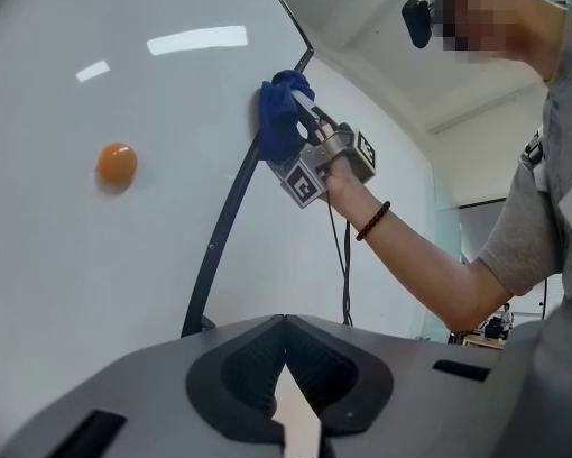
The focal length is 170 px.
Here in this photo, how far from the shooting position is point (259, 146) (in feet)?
0.772

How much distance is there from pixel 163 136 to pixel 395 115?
1983mm

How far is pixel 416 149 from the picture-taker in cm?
135.3

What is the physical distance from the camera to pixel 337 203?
231 mm

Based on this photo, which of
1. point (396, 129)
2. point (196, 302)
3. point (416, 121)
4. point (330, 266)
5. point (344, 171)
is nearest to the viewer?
point (196, 302)

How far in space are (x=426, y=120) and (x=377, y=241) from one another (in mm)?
2622

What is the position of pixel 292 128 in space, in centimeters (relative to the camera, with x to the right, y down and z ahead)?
(0.9, -15.4, 23.7)

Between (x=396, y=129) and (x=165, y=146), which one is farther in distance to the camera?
(x=396, y=129)

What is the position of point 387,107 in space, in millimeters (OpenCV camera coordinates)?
(966, -1178, 1271)

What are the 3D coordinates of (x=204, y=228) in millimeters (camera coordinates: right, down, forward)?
(-94, -1, 185)

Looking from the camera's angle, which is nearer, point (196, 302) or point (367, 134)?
point (196, 302)

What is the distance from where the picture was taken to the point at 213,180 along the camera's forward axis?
19.0cm

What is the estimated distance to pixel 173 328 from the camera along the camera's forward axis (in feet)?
0.503

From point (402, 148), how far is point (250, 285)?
5.041ft

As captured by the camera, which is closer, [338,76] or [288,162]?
[288,162]

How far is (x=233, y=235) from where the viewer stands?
1.783 ft

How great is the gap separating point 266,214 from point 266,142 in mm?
375

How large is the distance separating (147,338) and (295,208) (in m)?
0.584

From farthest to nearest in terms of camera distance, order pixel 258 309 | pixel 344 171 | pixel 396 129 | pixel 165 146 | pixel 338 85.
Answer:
pixel 396 129 → pixel 338 85 → pixel 258 309 → pixel 344 171 → pixel 165 146

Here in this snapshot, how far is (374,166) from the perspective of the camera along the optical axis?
9.57 inches

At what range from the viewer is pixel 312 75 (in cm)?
83.5

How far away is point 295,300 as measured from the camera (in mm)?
600

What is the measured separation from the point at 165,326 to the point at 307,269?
0.540 m
